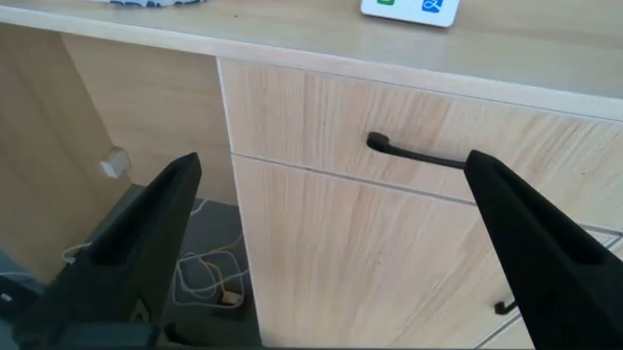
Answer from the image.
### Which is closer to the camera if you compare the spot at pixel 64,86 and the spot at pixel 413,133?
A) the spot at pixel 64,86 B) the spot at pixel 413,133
B) the spot at pixel 413,133

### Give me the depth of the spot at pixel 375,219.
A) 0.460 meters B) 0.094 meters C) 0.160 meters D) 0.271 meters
A) 0.460 meters

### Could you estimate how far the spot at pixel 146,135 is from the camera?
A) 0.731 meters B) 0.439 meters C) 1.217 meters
C) 1.217 meters

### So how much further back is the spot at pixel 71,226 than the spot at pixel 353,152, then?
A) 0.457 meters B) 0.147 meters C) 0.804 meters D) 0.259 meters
C) 0.804 meters

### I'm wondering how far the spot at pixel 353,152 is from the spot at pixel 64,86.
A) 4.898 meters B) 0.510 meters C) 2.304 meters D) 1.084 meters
D) 1.084 meters

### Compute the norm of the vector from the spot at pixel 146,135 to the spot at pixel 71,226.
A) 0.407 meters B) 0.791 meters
A) 0.407 meters

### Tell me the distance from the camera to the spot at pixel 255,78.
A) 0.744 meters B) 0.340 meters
B) 0.340 meters

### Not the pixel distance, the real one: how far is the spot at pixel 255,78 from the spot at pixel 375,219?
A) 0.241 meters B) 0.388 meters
A) 0.241 meters

